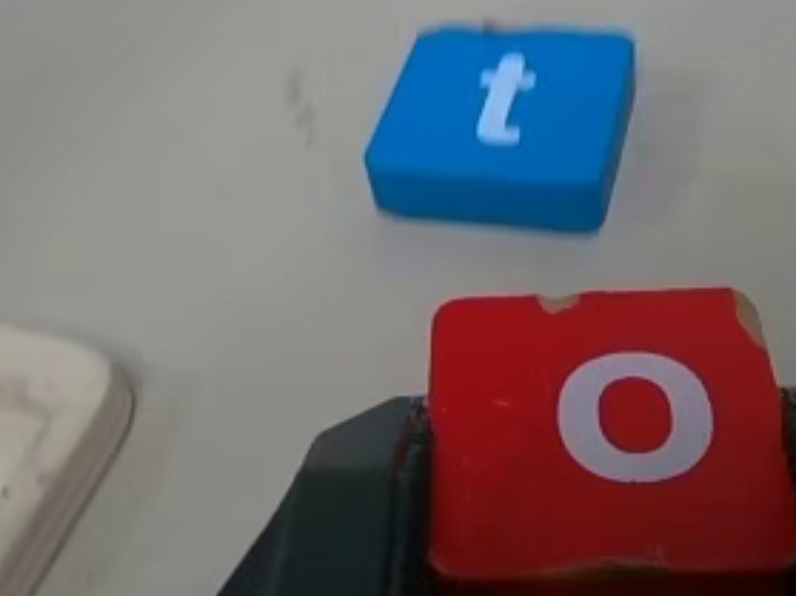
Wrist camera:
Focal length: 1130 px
### Is a right pan the correct fix for the red letter block at 611,486 being off-centre?
1. no 2. yes
2. yes

### Starting at the camera, which would the arm touch after the longer straight move, the red letter block at 611,486 or the blue block at 503,124?
1. the blue block 2. the red letter block
1. the blue block

### If the arm drove the camera straight at either of the red letter block at 611,486 or the blue block at 503,124 at the same speed, which would leave more time to stop before impact?
1. the blue block 2. the red letter block
1. the blue block

### Would turning the camera to the left make the red letter block at 611,486 drift toward the edge of the frame?
1. no 2. yes
2. yes

